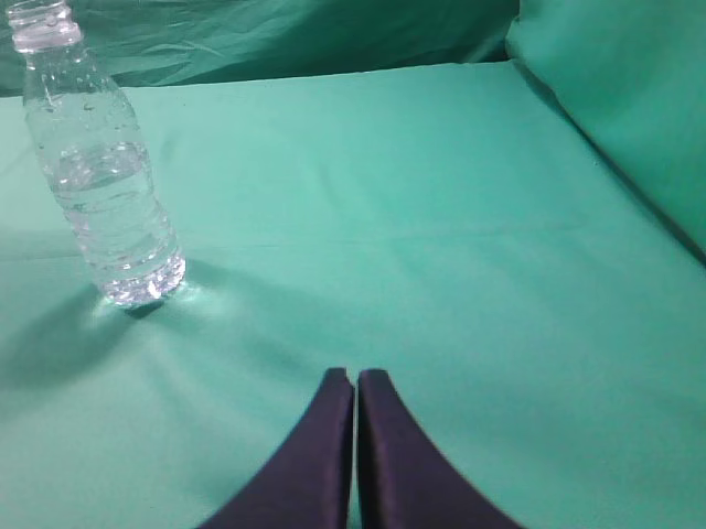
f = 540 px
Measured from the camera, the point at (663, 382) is 26.4 cm away.
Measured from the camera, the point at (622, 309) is 30.3 cm away.
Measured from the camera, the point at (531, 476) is 23.3 cm away.
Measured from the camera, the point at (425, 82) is 59.1 cm away.
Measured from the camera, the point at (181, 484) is 24.5 cm away.
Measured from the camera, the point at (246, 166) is 47.9 cm away.
